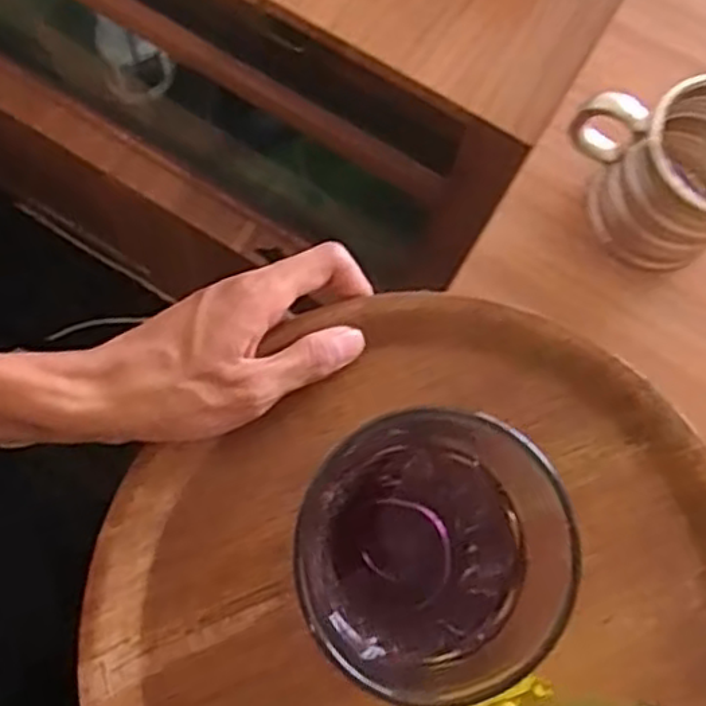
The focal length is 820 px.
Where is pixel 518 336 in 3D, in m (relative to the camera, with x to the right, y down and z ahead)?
(0.079, -0.008, 0.399)

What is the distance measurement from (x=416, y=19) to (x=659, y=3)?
0.500ft

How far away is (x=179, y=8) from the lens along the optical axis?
0.681m

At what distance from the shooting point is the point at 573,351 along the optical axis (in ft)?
1.299

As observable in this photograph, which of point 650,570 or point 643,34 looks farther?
point 643,34

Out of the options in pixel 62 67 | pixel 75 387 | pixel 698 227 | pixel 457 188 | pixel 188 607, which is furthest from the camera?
pixel 62 67

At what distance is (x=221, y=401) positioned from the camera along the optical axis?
34.8 cm

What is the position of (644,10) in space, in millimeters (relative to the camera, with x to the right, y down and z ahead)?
(183, -216, 508)

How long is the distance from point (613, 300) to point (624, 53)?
0.523 feet

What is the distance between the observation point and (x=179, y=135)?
3.258 ft

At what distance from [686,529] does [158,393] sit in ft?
0.813

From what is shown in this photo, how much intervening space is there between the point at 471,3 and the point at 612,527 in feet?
1.140

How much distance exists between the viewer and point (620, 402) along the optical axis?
396 millimetres

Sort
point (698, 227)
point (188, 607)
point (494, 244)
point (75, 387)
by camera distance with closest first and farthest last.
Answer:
point (75, 387), point (188, 607), point (698, 227), point (494, 244)

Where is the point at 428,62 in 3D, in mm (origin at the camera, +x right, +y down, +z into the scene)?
(49, -190, 526)

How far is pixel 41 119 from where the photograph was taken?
3.258 ft

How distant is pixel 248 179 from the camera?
3.242 feet

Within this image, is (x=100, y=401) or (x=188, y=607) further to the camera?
(x=188, y=607)

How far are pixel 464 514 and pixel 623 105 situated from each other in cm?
22.6

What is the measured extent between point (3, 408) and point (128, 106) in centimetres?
72.4

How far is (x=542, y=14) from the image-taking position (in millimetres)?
540

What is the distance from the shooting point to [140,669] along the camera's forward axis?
0.365 m

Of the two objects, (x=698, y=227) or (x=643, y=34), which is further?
(x=643, y=34)
